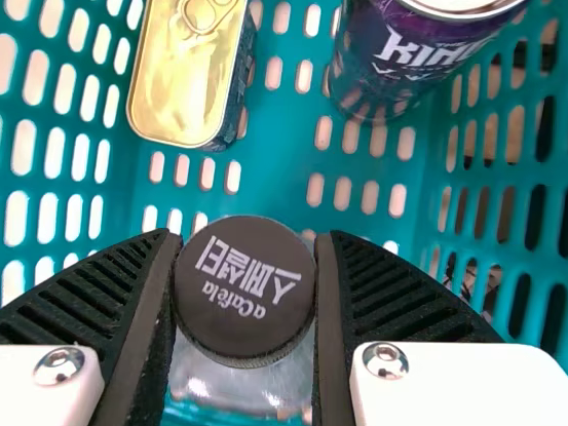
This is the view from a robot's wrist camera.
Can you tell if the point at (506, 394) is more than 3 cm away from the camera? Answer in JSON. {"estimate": true}
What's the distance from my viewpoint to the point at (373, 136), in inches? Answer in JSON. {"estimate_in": 10.3}
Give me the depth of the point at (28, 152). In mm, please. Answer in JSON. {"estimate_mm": 186}
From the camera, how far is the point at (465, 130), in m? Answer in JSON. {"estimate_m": 0.209}
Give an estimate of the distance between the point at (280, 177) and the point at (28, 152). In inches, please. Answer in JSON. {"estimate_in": 5.7}
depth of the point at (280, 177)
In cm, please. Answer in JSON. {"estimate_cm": 26.7}
